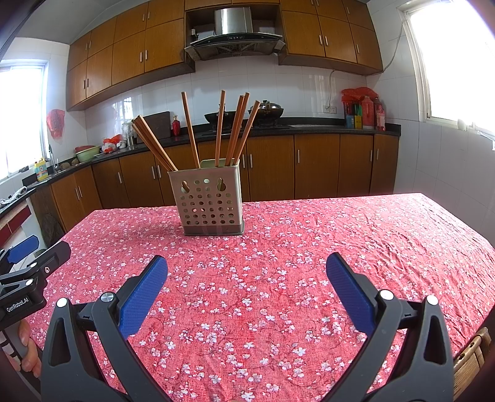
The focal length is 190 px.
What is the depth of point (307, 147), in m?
1.416
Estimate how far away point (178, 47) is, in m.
1.195
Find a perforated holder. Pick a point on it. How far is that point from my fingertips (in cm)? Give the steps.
Where the fingertips would meet: pixel (248, 253), depth ≈ 12.9 cm
Perforated holder: pixel (207, 194), depth ≈ 34.4 cm
Forward = object depth − fingertip depth = 34.4 − 12.9 = 21.5 cm
Right of the fingertips ≈ -7.4 cm
Down from the fingertips ≈ -4.8 cm
Distance = √(forward² + right² + down²) = √(21.5² + (-7.4)² + (-4.8)²) = 23.2 cm
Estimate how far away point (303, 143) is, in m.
1.402
